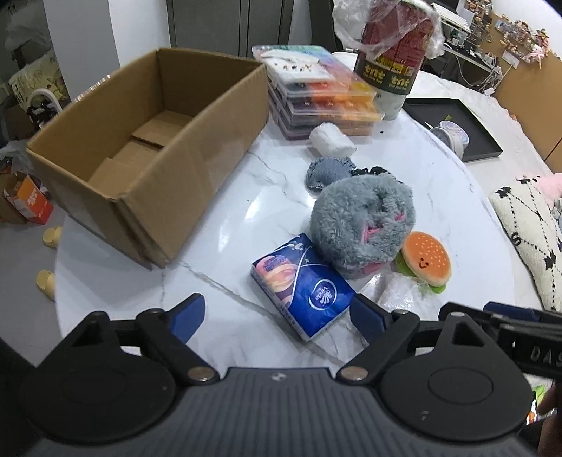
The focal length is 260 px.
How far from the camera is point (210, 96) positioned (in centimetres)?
27.4

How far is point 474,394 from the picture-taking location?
4.0cm

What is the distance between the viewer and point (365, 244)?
0.176 metres

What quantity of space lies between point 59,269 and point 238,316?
7.53 inches

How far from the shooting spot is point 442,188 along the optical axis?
11.80 inches

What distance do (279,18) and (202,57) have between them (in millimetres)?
1597

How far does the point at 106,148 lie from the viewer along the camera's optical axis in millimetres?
246

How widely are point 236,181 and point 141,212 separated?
0.447 ft

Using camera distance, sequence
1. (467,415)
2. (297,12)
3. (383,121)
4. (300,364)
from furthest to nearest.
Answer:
(297,12)
(383,121)
(300,364)
(467,415)

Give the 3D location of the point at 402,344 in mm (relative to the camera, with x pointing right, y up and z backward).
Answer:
(40, -35, -72)

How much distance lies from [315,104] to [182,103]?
172 mm

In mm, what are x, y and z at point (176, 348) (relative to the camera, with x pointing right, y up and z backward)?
(-31, -35, -70)

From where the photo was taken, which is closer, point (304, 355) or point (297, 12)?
point (304, 355)

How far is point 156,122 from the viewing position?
0.296 meters

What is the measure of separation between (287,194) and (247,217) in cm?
4.9

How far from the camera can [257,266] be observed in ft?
0.648

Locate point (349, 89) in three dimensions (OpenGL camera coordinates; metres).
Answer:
(0.093, 0.189, -0.292)

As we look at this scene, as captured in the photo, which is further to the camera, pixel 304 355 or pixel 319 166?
pixel 319 166

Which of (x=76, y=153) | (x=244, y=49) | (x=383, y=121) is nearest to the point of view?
(x=76, y=153)

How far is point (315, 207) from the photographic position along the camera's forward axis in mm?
195

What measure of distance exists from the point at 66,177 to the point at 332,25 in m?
1.457

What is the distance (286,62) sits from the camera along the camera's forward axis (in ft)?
0.977

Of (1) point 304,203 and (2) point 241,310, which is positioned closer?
(2) point 241,310
